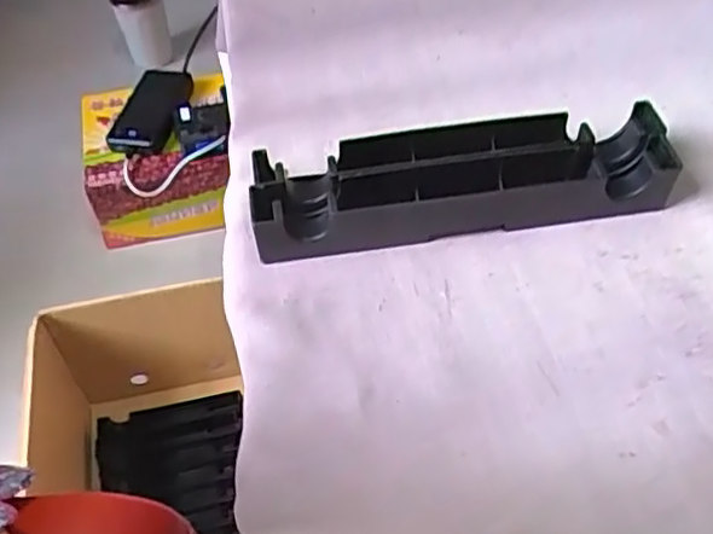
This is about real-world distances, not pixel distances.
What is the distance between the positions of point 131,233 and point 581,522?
91.6cm

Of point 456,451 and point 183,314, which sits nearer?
point 456,451

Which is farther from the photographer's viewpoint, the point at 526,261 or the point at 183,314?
the point at 183,314

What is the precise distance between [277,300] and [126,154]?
768mm

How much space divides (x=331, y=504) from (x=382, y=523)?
20 mm

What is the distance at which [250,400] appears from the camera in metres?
0.30

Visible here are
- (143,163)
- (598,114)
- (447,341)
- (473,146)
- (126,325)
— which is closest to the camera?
(447,341)

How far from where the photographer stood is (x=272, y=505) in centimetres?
27.3

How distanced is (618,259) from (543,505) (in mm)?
130

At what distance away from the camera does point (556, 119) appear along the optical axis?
14.68 inches

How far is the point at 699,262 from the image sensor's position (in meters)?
0.34

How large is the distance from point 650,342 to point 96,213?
0.89 m

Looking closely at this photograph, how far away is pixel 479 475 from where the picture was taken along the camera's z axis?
278 millimetres

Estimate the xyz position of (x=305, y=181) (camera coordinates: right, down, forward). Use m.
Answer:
(-0.025, -0.042, 0.371)

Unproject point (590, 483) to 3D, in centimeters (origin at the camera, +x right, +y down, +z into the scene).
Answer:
(8.5, 7.9, 27.4)

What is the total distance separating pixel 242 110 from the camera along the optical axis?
0.42 meters

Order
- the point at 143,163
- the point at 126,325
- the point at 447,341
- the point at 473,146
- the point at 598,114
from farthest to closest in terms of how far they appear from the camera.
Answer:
1. the point at 143,163
2. the point at 126,325
3. the point at 598,114
4. the point at 473,146
5. the point at 447,341

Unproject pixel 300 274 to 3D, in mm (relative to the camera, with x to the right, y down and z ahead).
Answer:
(-26, 4, 347)

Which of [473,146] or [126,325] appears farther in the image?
[126,325]

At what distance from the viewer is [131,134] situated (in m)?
1.03

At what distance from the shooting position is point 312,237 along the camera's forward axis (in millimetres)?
342

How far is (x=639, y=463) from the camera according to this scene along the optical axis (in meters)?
0.28

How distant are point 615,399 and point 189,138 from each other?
0.81 m
